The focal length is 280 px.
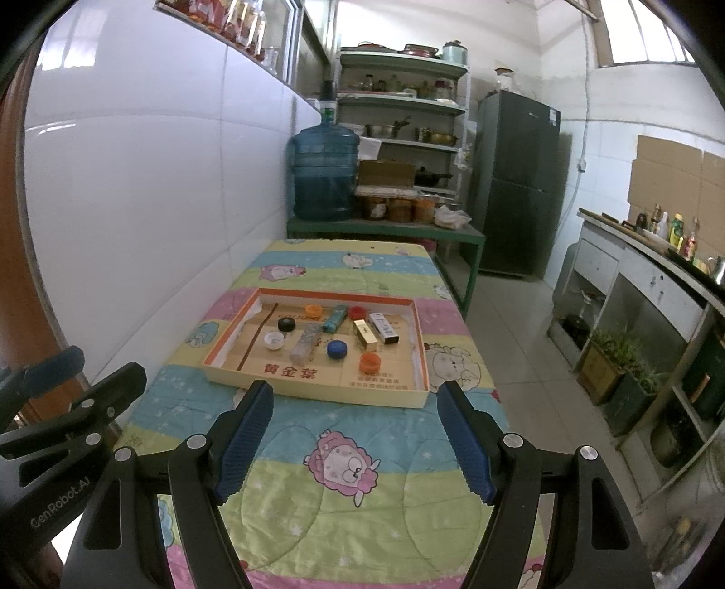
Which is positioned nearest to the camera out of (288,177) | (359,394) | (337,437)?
(337,437)

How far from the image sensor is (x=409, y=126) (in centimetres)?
191.7

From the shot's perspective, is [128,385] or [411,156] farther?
[411,156]

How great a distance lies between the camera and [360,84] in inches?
67.94

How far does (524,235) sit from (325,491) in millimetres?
2305

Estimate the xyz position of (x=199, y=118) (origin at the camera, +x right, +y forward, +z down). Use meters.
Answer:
(-0.292, 0.365, -0.354)

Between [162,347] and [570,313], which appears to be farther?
[570,313]

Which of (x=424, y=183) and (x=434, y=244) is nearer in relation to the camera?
(x=434, y=244)

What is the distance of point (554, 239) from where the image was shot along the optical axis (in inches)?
75.13

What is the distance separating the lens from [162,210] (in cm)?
33.8

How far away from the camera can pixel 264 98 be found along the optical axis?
621mm

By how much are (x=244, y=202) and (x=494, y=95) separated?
6.486ft

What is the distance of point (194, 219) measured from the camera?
434 millimetres

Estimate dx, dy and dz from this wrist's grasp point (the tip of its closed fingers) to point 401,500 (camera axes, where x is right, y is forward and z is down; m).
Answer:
(0.043, 0.101, 0.154)

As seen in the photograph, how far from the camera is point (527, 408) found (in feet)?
3.102

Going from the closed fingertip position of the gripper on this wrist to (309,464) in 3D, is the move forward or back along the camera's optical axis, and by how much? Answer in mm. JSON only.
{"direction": "forward", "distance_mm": 134}

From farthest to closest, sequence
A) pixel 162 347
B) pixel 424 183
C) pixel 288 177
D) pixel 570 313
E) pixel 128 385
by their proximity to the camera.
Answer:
pixel 424 183 → pixel 570 313 → pixel 288 177 → pixel 162 347 → pixel 128 385

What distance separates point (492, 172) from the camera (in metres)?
1.666

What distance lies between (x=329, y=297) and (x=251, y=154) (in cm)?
46.7

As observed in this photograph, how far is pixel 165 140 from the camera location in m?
0.298

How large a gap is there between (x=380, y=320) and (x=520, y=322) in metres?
1.389

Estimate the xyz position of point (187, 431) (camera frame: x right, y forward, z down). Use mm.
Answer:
(-207, 273, 149)

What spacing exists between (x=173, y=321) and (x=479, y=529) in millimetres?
515

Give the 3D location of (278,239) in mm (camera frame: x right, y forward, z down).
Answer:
(-285, 967, -252)

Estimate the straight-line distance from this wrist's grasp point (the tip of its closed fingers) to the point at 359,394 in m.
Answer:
0.209

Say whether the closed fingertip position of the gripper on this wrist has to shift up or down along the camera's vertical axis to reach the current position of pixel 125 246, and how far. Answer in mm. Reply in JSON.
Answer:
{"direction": "up", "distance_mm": 120}

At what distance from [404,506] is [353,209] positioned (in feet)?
3.580
